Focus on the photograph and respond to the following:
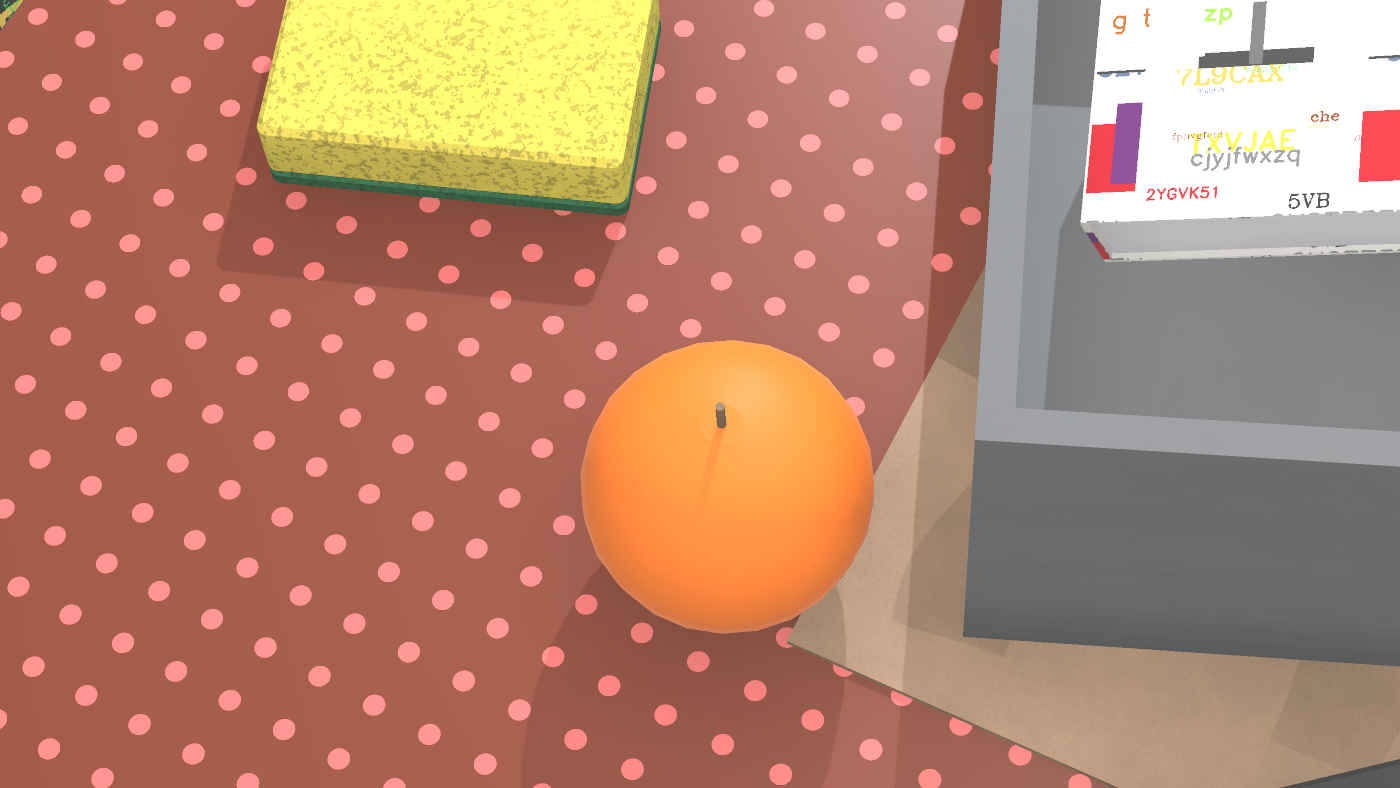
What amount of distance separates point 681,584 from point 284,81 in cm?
21.4

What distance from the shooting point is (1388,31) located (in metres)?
0.81

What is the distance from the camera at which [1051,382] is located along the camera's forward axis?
91.6cm

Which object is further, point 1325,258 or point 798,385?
point 1325,258

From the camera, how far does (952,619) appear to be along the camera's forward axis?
88.7 centimetres

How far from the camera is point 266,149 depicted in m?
0.95

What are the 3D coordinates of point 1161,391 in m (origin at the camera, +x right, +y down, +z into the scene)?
(0.131, -0.001, 0.913)

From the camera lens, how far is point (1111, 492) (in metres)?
0.80

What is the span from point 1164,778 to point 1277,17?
205 mm

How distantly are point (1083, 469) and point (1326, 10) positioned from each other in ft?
0.45

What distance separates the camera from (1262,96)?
0.81 meters

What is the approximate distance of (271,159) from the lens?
953 millimetres

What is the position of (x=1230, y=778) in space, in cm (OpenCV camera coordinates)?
(14.3, 10.3, 86.1)

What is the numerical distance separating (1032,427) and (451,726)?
19.9 cm

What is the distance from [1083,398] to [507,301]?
0.17 m

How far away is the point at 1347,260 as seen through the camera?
93.0cm

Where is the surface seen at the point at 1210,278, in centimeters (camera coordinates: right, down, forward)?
(14.8, -3.3, 92.9)

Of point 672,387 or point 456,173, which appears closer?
point 672,387

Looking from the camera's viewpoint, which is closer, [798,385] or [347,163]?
[798,385]

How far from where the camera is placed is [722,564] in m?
0.83

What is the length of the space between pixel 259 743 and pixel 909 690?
0.18 meters
